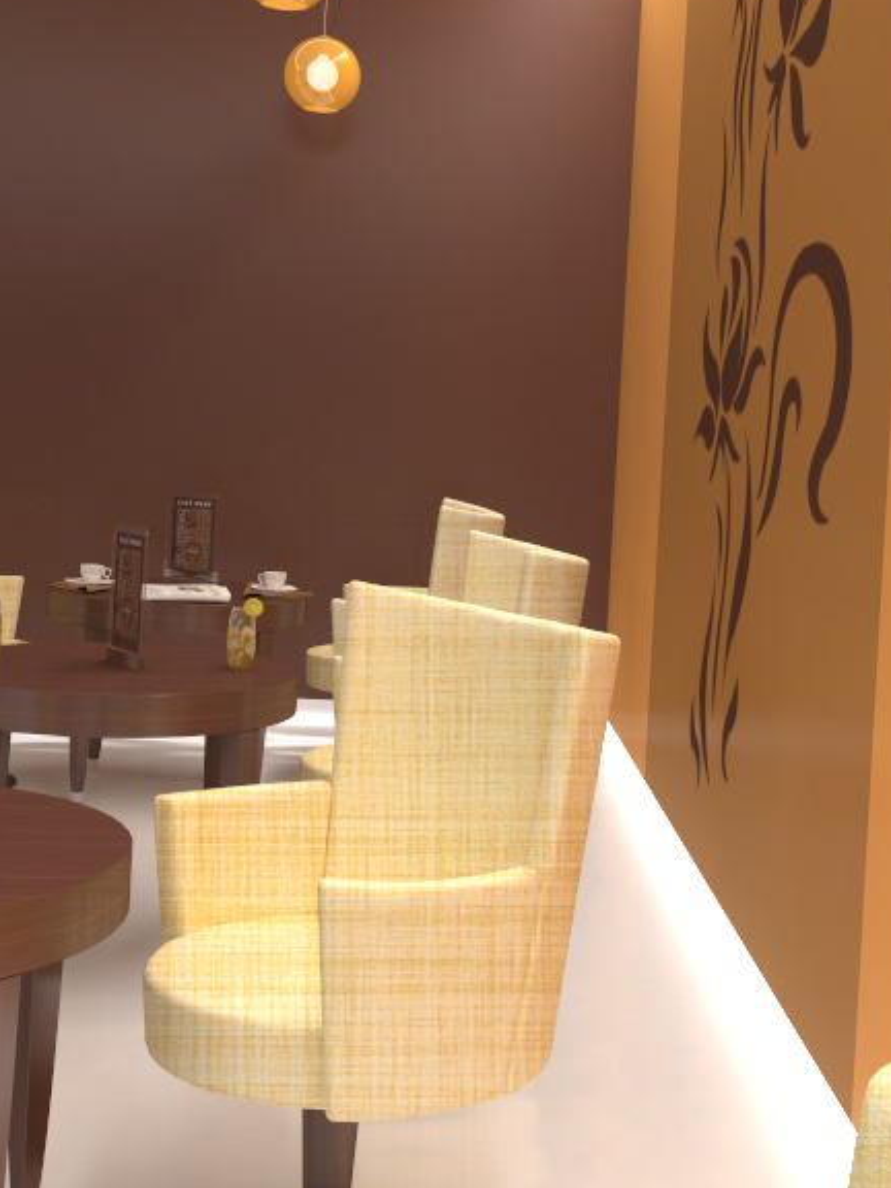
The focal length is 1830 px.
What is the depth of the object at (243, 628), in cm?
442.8
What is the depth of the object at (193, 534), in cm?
629.5
